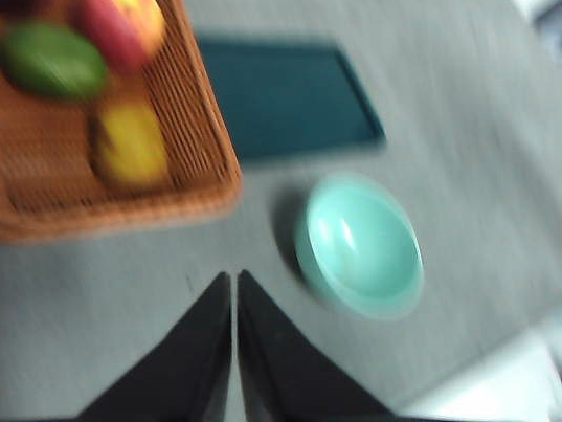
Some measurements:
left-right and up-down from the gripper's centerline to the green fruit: 5.4 inches to the left, 0.9 inches up.
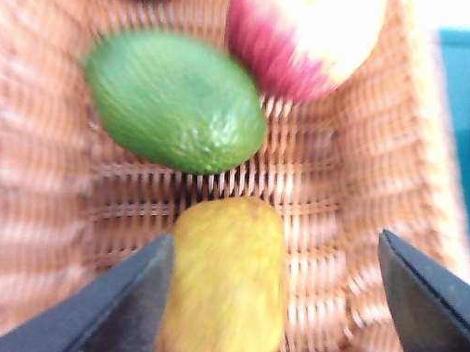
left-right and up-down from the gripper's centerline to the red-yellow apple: 0.5 inches to the right, 2.4 inches up.
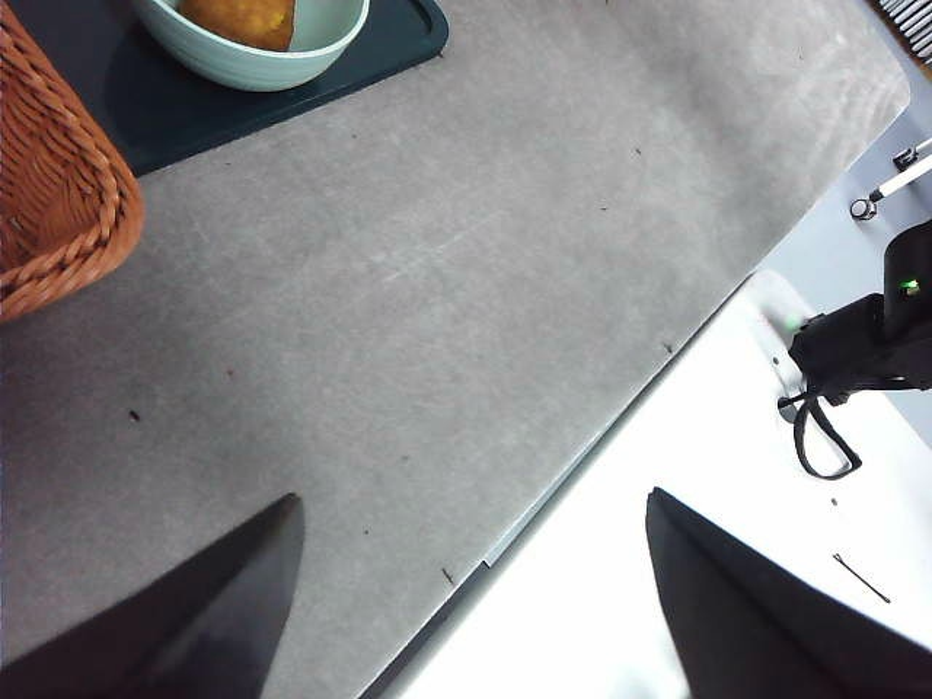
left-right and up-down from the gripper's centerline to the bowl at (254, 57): 4.1 inches to the left, 3.6 inches up.
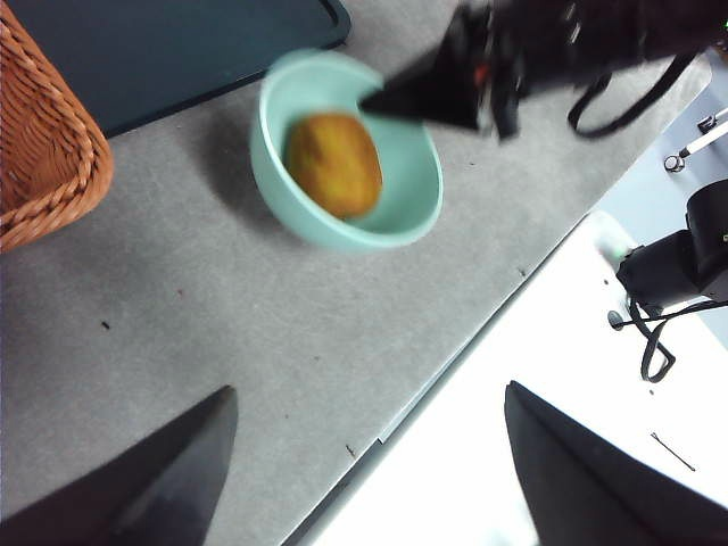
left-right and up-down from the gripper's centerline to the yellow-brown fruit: 1.0 inches to the left, 0.9 inches up.
